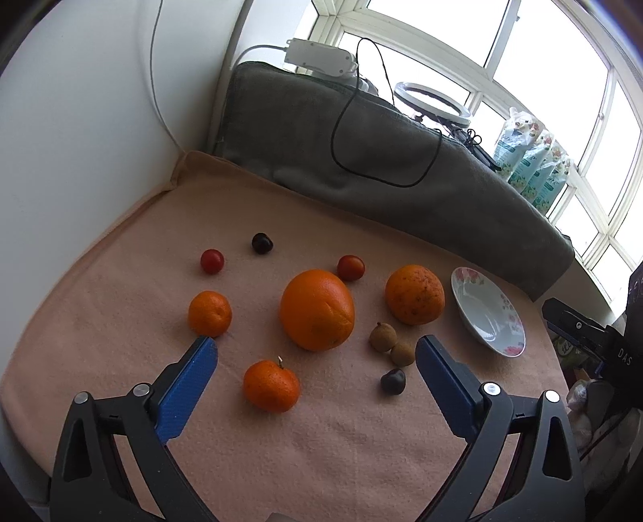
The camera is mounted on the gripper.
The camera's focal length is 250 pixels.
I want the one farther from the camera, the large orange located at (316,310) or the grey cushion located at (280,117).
The grey cushion
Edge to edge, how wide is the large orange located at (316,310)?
Around 62 millimeters
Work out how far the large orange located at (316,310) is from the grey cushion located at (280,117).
Around 303 millimeters
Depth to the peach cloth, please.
Around 151 millimeters
